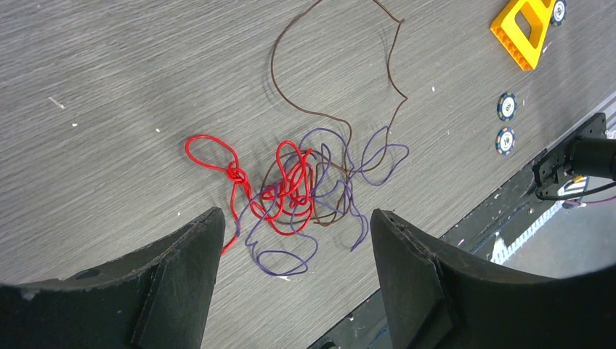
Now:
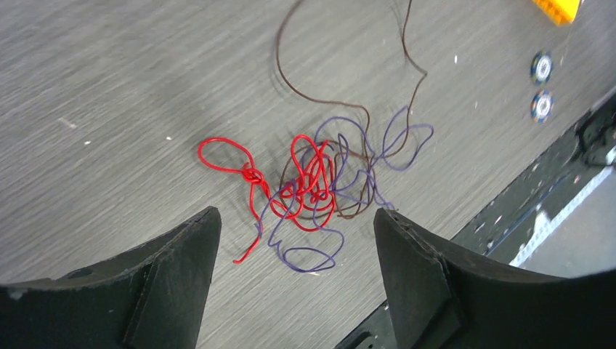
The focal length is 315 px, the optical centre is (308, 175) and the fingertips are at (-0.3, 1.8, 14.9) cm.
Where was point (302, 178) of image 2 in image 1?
[284, 182]
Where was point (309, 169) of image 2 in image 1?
[290, 174]
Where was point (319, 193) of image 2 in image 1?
[298, 198]
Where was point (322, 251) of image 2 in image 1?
[296, 256]
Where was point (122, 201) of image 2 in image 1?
[102, 187]
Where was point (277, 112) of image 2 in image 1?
[266, 117]
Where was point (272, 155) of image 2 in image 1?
[256, 157]
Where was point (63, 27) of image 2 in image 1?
[67, 9]
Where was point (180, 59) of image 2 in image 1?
[179, 56]
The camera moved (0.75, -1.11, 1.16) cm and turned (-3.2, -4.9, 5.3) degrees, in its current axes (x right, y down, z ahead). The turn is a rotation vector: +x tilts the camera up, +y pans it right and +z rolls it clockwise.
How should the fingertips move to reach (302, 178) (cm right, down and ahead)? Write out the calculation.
In image 1: (284, 182)
Lens distortion: small
With the camera's turn undone = (284, 182) rotated by (3.2, 4.9, -5.3) degrees = (311, 165)
Parallax in y = 165 - 178 = -13 px
Pixels from centre = 165 - 175 = -10 px
Depth = (focal length × move down - pixels from centre × move ahead) / parallax = (315 × (-1.11) - (-10) × 1.16) / (-13) = (-349.65 - (-11.6)) / (-13) = -338.05 / (-13) = 26.0 cm
Right of the camera = (x - centre x) × depth / focal length = (302 - 308) × 26.0 / 315 = -0.5 cm
Down from the camera = (y - centre y) × depth / focal length = (178 - 175) × 26.0 / 315 = 0.2 cm
Offset = (right, down, depth) - fingertips = (-0.5, 0.2, 26.0) - (-0.3, 1.8, 14.9) = (-0.2, -1.6, 11.1) cm
If I closed now, would that point be between the fingertips? no
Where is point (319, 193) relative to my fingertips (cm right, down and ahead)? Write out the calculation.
In image 1: (298, 198)
Lens distortion: small
With the camera's turn undone = (298, 198) rotated by (3.2, 4.9, -5.3) degrees = (326, 180)
Parallax in y = 180 - 193 = -13 px
Pixels from centre = 180 - 175 = 5 px
Depth = (focal length × move down - pixels from centre × move ahead) / parallax = (315 × (-1.11) - 5 × 1.16) / (-13) = (-349.65 - 5.8) / (-13) = -355.45 / (-13) = 27.3 cm
Right of the camera = (x - centre x) × depth / focal length = (319 - 308) × 27.3 / 315 = 1.0 cm
Down from the camera = (y - centre y) × depth / focal length = (193 - 175) × 27.3 / 315 = 1.6 cm
Offset = (right, down, depth) - fingertips = (1.0, 1.6, 27.3) - (-0.3, 1.8, 14.9) = (1.3, -0.2, 12.4) cm
If I closed now, would that point be between the fingertips? no
